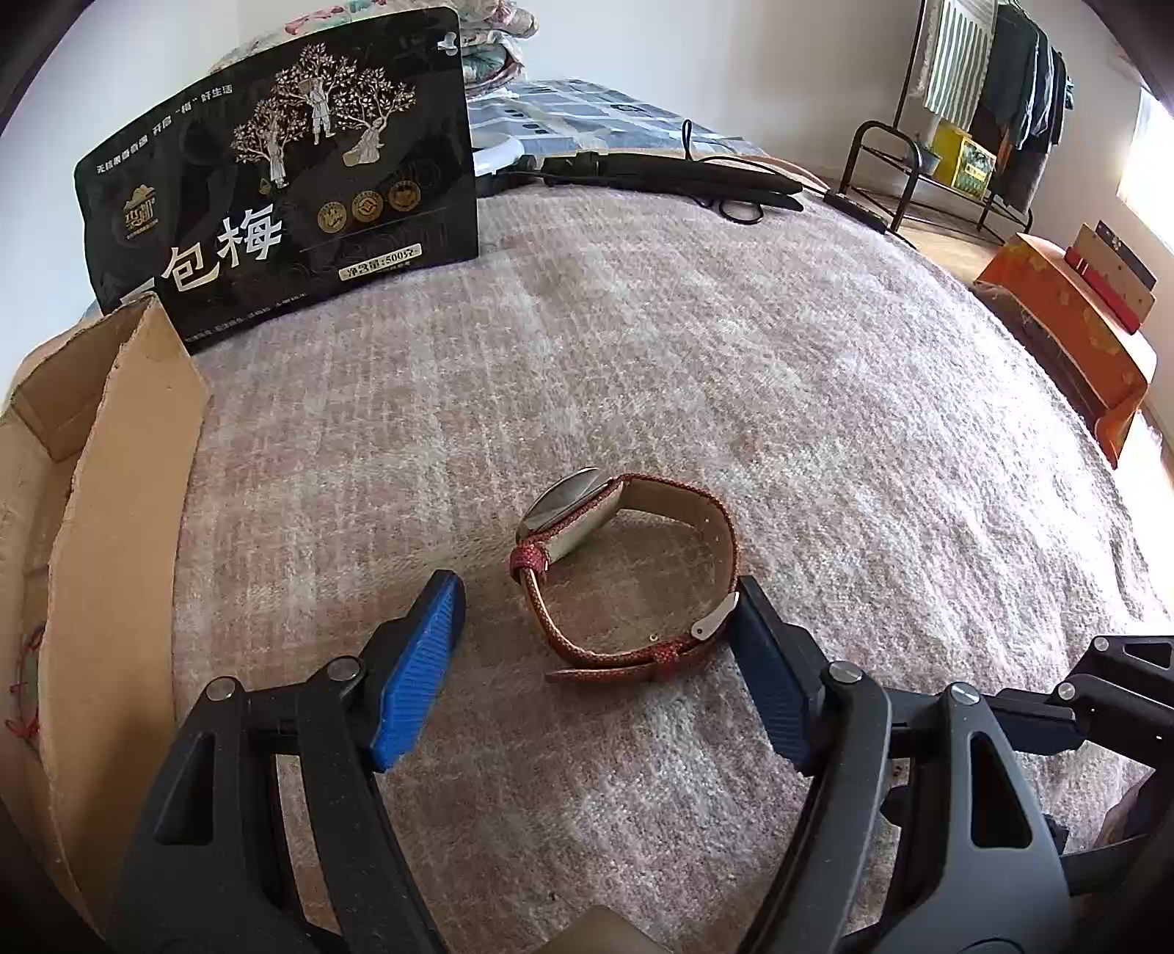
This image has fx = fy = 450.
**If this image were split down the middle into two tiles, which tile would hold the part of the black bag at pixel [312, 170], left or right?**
left

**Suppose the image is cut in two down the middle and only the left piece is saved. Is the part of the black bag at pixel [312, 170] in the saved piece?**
yes

